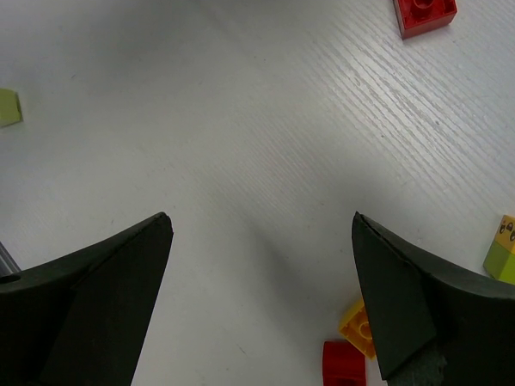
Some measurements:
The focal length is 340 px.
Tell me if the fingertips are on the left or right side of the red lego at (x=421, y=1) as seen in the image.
Left.
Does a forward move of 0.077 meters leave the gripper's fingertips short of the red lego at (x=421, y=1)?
Yes.
